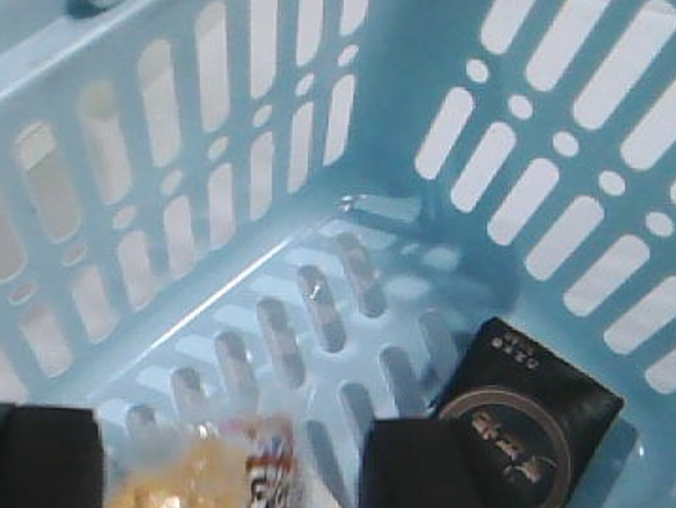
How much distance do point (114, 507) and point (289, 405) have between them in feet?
0.30

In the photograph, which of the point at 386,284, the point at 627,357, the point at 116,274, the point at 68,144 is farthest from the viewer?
the point at 386,284

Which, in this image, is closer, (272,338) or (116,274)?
(116,274)

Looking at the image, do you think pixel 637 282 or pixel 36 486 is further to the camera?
pixel 637 282

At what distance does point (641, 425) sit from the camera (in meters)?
0.36

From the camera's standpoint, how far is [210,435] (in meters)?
0.30

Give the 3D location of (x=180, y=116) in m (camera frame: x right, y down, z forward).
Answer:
(-0.045, -0.040, 0.264)

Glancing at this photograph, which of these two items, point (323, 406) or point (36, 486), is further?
point (323, 406)

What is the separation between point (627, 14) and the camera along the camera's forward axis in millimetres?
265

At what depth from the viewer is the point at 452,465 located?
0.344 feet

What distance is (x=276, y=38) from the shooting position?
27.4 centimetres

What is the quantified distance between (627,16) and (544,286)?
12.2 centimetres

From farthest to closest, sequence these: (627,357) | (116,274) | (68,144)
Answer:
(627,357) > (116,274) > (68,144)

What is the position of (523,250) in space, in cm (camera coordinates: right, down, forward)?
(6.9, -0.1, 35.7)

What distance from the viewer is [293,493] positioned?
29.2cm

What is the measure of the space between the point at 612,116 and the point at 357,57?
85 mm

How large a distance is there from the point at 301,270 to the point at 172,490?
0.393 feet

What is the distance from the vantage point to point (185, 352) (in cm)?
35.2

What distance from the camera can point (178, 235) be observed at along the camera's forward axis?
0.32 m

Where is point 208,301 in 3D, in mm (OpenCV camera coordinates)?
(-51, 19, 361)

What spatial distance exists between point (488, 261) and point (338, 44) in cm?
11.6

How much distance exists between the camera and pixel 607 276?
0.33 m
